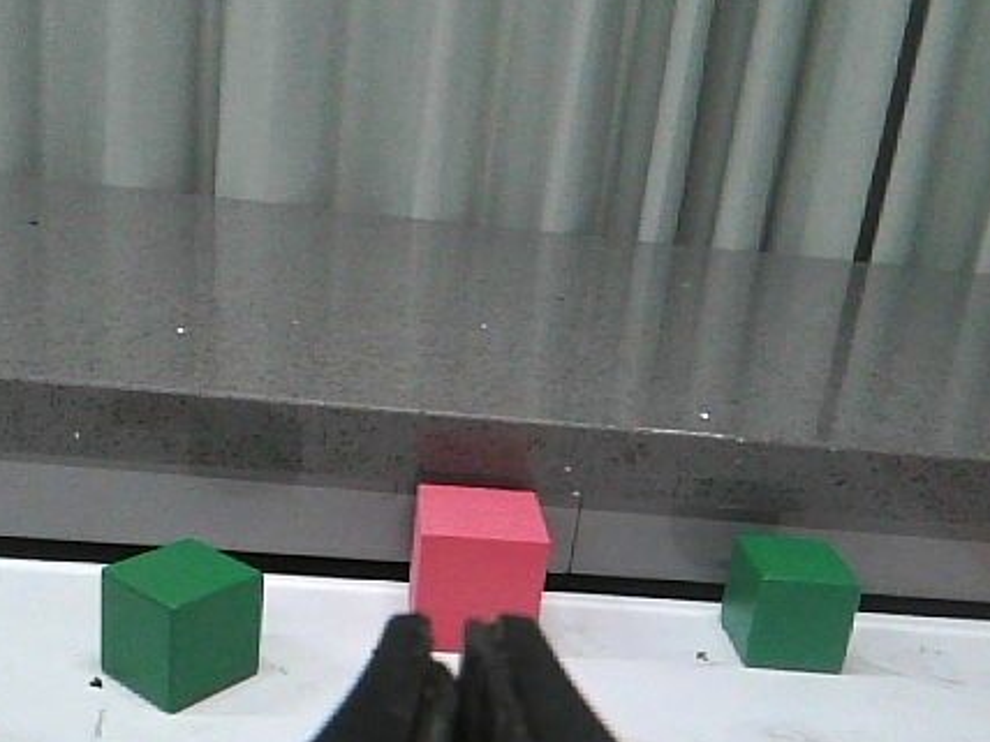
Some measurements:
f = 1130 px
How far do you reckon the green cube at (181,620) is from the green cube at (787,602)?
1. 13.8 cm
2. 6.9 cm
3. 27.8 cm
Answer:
3
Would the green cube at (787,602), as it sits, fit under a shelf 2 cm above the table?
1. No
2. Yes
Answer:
1
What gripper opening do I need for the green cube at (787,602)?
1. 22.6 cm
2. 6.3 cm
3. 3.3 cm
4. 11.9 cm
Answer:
2
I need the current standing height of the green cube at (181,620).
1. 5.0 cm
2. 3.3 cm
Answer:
1
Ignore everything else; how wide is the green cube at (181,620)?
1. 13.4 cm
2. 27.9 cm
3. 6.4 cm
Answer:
3
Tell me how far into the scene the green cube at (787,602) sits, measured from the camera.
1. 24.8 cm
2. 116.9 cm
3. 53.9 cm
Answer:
3
